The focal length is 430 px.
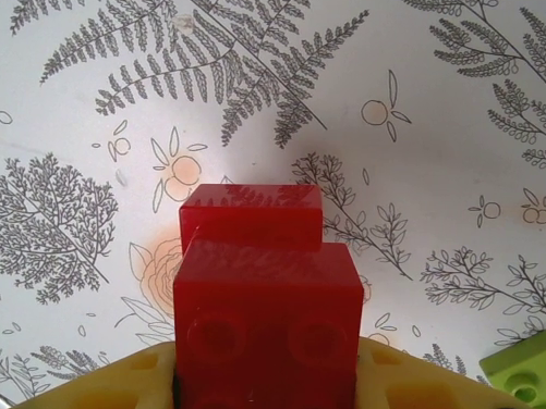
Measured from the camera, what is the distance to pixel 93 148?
0.493 feet

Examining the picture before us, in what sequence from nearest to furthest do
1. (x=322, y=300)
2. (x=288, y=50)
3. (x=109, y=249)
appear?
(x=322, y=300) → (x=288, y=50) → (x=109, y=249)

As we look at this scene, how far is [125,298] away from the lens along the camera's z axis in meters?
0.169

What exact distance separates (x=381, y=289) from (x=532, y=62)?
8.8cm

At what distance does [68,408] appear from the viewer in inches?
2.72

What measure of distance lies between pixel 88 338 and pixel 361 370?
5.46 inches

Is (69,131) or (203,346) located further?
(69,131)

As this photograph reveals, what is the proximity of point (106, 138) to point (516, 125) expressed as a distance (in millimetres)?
137

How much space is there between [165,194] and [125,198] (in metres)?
0.015

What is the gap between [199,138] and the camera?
0.146m

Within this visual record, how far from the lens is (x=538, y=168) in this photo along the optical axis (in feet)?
0.460

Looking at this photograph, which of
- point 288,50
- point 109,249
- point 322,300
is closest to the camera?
point 322,300

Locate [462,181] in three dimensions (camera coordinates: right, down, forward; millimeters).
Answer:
(63, -8, 143)

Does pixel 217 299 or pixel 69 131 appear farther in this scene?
pixel 69 131

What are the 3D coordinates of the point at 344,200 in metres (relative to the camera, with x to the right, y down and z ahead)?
(0.025, -0.001, 0.149)

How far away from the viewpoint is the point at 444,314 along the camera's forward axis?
159 mm

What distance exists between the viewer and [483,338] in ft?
0.528

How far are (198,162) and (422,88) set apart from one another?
0.077 metres

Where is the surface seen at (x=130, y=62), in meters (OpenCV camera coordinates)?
(-0.048, -0.048, 0.140)

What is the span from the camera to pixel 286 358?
78 millimetres

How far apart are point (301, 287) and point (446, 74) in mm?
94

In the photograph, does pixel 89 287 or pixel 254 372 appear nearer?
pixel 254 372

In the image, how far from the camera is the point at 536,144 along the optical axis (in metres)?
0.138
